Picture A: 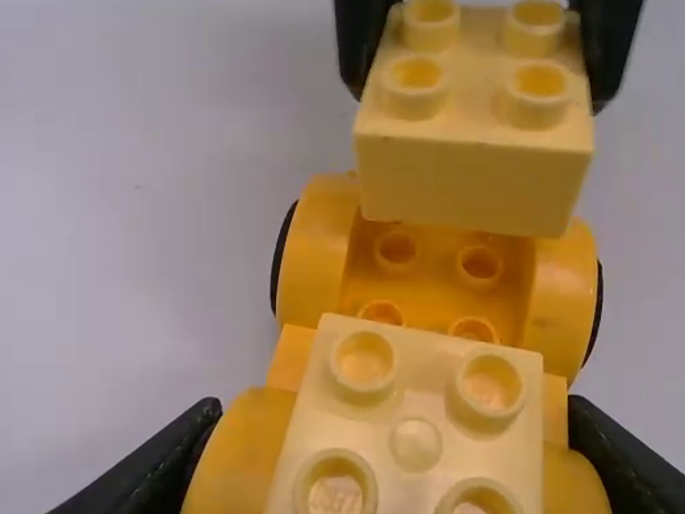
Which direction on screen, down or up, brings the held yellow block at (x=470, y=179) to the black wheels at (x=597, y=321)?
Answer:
down
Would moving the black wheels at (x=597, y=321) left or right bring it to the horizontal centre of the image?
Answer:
left
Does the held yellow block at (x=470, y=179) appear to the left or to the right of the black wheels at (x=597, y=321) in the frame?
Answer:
left
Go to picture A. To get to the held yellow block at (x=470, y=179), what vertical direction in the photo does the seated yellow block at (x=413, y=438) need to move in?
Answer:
up
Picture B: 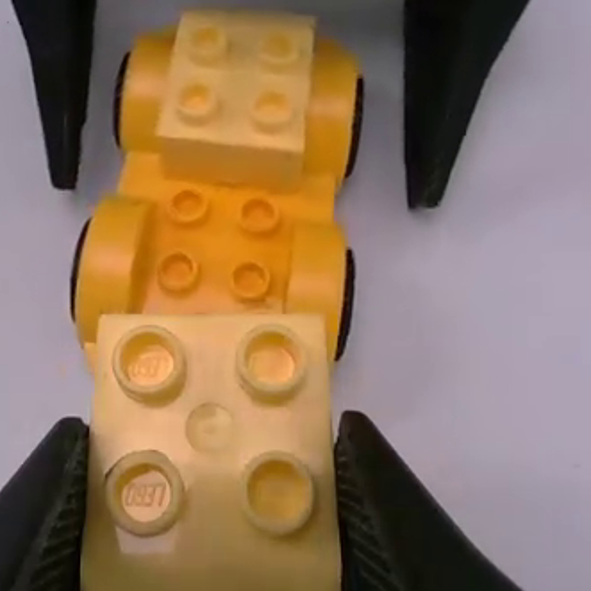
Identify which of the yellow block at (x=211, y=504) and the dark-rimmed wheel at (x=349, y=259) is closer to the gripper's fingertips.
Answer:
the yellow block
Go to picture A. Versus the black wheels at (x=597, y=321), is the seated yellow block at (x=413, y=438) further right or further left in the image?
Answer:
left
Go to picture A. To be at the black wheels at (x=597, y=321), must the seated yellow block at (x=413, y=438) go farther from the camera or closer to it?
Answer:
farther
